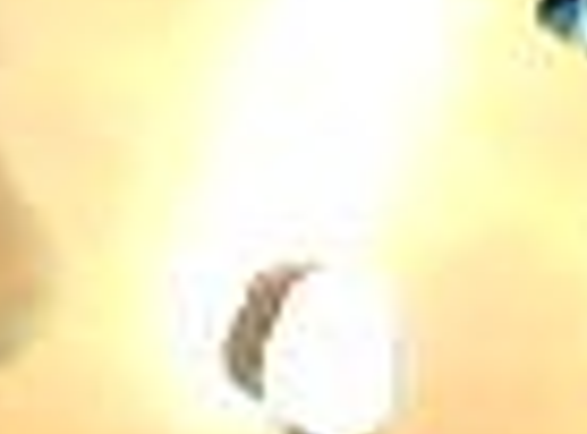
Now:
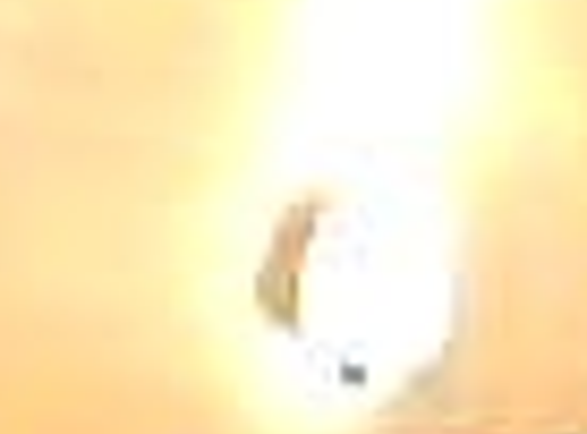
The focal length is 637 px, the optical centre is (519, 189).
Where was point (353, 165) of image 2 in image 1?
[314, 238]
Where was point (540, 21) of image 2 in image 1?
[494, 116]
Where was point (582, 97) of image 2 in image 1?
[525, 188]
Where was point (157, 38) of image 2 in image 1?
[146, 115]
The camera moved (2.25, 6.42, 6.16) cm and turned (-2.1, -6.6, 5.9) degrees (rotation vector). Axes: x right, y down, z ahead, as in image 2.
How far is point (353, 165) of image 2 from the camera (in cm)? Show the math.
In image 1: (314, 238)
Lens distortion: too large to triangulate
Depth ≈ 52.0 cm
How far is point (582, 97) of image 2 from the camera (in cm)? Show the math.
In image 1: (525, 188)
Lens distortion: small
Corrected for the turn = (525, 188) rotated by (2.1, 6.6, -5.9) degrees = (597, 160)
Parallax in y = 160 − 97 = 63 px
Pixels from centre = 160 − 189 = -29 px
Depth = (focal length × move down − pixels from centre × move ahead) ÷ parallax = (637 × 6.42 − (-29) × 6.16) ÷ 63 = (4089.54 − (-178.64)) ÷ 63 = 4268.18 ÷ 63 = 67.7 cm
